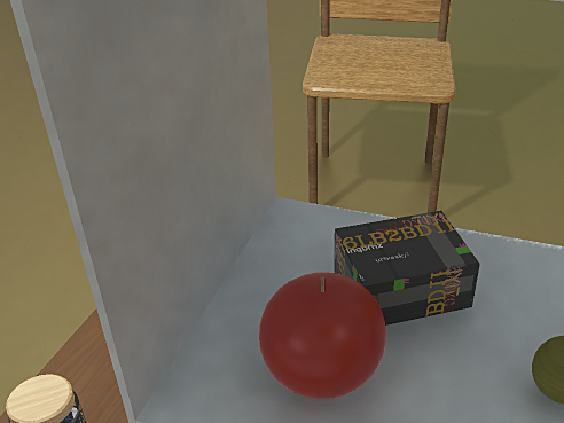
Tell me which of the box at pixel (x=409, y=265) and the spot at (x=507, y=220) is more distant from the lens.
the spot at (x=507, y=220)
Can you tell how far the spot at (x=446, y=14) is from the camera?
215.5 centimetres
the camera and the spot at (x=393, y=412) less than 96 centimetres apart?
yes
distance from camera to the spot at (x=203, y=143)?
45.6 centimetres
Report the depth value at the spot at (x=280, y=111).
283.5 centimetres
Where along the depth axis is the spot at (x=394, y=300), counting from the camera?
47.1 centimetres
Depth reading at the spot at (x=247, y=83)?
51.1 centimetres
